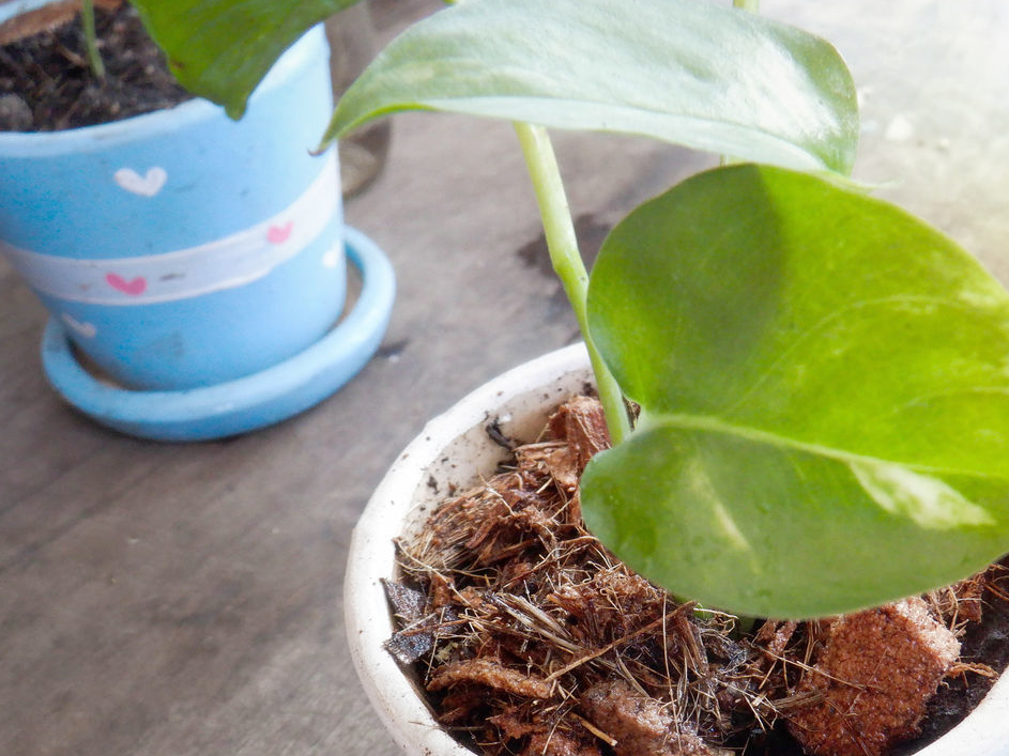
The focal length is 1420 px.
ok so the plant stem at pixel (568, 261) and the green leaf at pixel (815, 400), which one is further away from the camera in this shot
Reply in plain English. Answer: As for the plant stem at pixel (568, 261) and the green leaf at pixel (815, 400), the farther away is the plant stem.
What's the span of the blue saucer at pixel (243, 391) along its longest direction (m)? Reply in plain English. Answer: The estimated length of the blue saucer at pixel (243, 391) is 0.111 metres.
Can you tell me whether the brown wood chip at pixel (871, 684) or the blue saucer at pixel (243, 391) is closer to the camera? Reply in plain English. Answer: Looking at the brown wood chip at pixel (871, 684) and the blue saucer at pixel (243, 391), the camera sits closer to the brown wood chip.
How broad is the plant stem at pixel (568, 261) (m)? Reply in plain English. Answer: Measured across, the plant stem at pixel (568, 261) comes to 0.005 metres.
